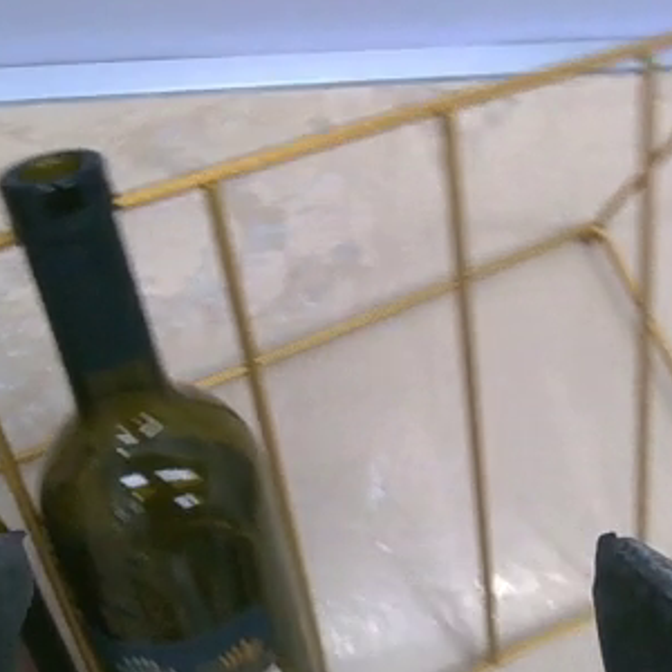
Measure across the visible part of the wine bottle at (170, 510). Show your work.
Physical size ≈ 6.8 cm
Edge pixels: (53, 544), (266, 483)
Size in the image = √((266 − 53)² + (544 − 483)²) = 222 px
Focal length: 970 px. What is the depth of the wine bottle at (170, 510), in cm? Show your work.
Distance from the camera = focal length × physical size ÷ size in the image = 970 × 6.8 ÷ 222 = 29.7 cm
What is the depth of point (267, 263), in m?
0.516
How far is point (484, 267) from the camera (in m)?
0.542
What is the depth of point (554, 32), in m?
0.608
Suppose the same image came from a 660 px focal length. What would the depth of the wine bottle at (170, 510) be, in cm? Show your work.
Distance from the camera = focal length × physical size ÷ size in the image = 660 × 6.8 ÷ 222 = 20.2 cm
